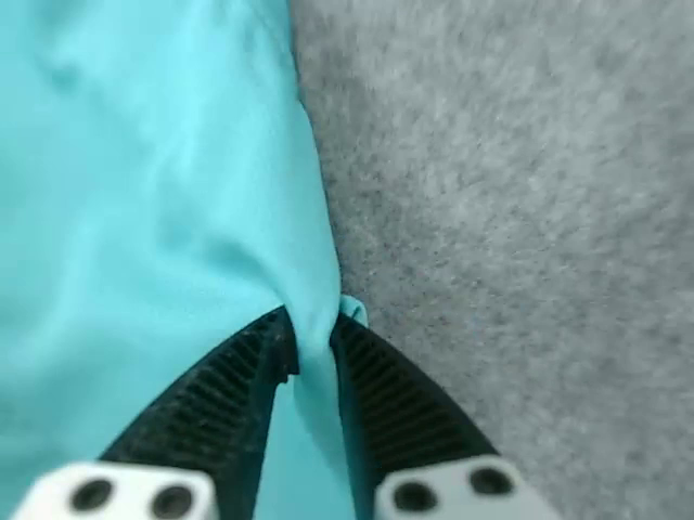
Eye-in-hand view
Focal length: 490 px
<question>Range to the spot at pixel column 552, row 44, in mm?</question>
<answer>151 millimetres.</answer>
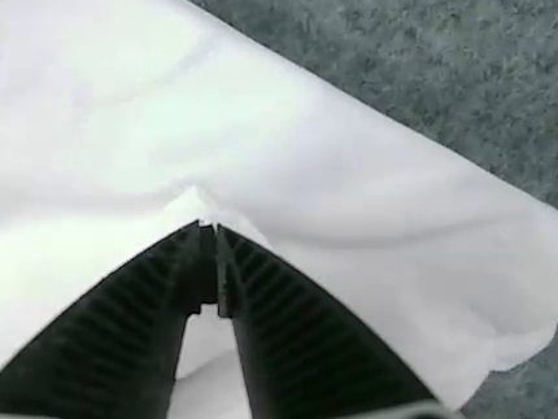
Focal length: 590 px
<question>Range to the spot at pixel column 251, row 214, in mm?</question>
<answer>147 millimetres.</answer>
